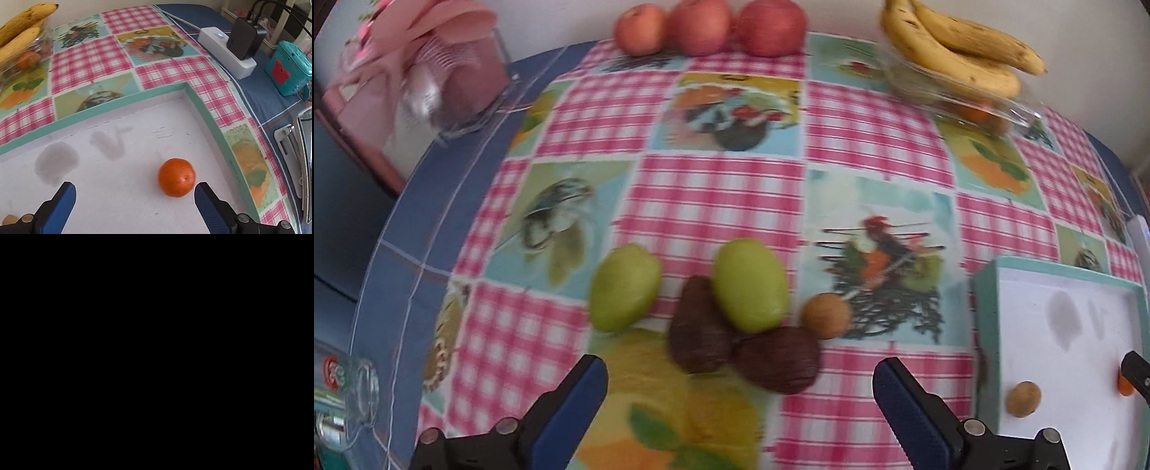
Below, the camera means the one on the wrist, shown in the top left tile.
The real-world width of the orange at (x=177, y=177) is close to 3.4 cm.
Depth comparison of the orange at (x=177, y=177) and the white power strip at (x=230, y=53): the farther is the white power strip.
